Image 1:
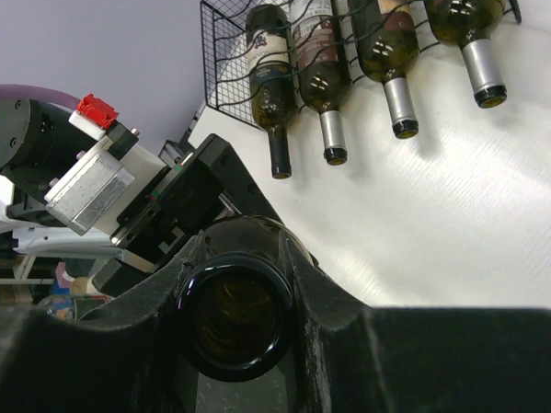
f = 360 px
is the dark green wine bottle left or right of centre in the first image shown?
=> Right.
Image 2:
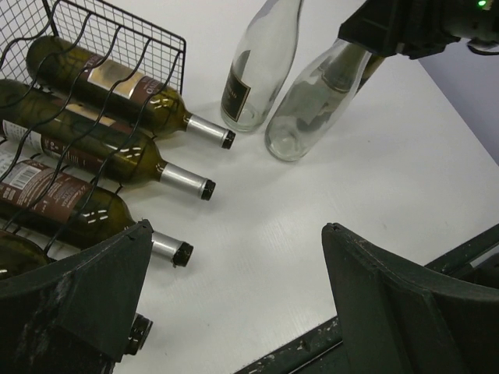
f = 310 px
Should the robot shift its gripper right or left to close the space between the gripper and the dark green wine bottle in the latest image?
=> Left.
